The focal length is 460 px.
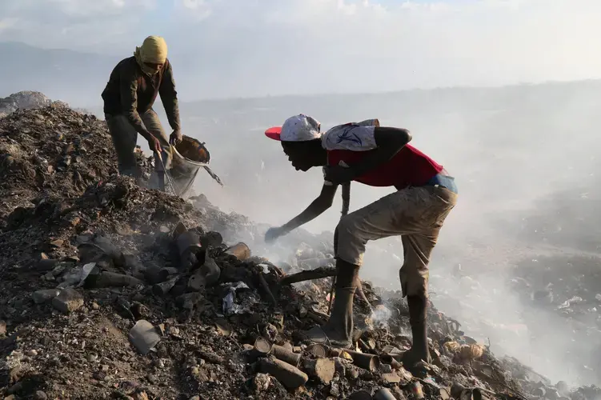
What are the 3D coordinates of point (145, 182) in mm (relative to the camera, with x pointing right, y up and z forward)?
(-1840, 213, 5492)

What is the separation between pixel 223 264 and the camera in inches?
127

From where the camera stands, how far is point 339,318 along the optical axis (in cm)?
271

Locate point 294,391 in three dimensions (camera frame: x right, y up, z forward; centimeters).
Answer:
(-3, -95, 230)

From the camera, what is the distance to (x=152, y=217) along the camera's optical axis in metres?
4.01

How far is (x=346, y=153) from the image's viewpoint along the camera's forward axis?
101 inches

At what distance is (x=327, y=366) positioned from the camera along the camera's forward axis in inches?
96.3

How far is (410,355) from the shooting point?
292cm

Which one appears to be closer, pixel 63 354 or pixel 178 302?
pixel 63 354

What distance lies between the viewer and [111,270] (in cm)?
301

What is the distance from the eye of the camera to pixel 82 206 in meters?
3.67

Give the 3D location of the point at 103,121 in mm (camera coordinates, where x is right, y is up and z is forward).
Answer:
(-3176, 1272, 7477)

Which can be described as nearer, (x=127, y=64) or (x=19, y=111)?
(x=127, y=64)

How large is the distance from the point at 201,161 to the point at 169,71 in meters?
1.18

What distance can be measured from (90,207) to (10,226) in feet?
2.71

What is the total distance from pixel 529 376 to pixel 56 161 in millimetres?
6026

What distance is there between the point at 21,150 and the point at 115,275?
371 centimetres

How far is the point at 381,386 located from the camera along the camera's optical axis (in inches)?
98.0

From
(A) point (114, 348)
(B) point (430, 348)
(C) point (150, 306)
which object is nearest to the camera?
(A) point (114, 348)

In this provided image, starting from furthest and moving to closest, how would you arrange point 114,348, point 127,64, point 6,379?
point 127,64 → point 114,348 → point 6,379

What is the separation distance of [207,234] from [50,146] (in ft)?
11.4

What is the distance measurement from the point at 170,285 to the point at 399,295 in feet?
10.7

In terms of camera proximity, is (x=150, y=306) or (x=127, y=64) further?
(x=127, y=64)
